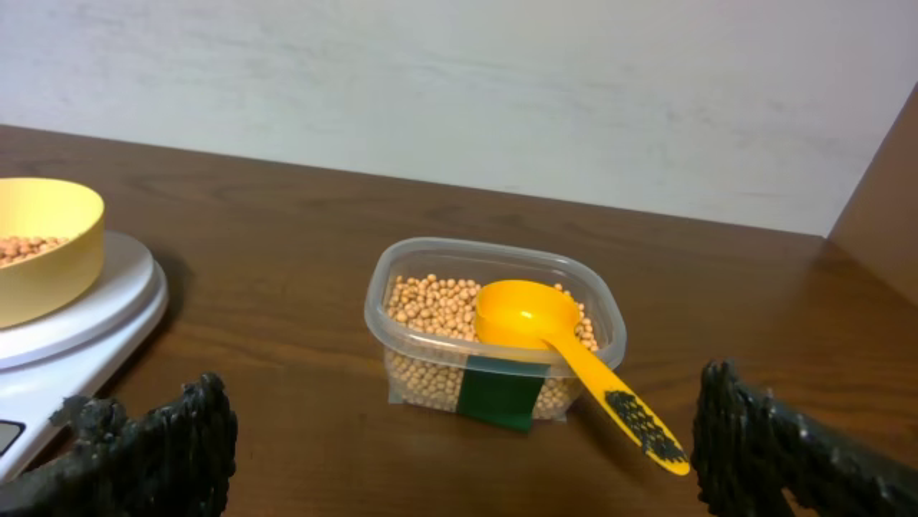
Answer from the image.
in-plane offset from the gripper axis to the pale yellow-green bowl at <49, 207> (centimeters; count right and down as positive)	-27.8, 2.9
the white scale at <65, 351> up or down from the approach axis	down
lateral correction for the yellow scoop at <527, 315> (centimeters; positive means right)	4.3
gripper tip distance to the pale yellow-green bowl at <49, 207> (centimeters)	35.9
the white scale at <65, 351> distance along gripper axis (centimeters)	14.8
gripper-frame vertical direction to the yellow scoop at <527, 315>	down
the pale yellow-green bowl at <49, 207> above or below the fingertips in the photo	above
